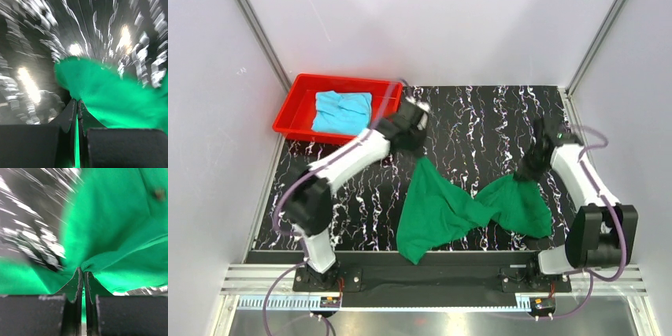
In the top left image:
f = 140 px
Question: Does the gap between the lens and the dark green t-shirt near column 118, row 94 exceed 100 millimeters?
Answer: Yes.

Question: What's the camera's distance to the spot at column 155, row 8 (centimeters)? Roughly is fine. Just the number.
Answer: 24

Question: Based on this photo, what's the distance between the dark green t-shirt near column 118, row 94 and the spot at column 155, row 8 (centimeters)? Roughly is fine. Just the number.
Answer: 16

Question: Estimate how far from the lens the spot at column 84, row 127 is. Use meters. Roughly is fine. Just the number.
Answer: 0.07

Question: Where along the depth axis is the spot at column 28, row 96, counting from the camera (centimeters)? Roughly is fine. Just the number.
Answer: 24

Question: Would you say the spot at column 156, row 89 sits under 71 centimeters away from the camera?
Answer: Yes.

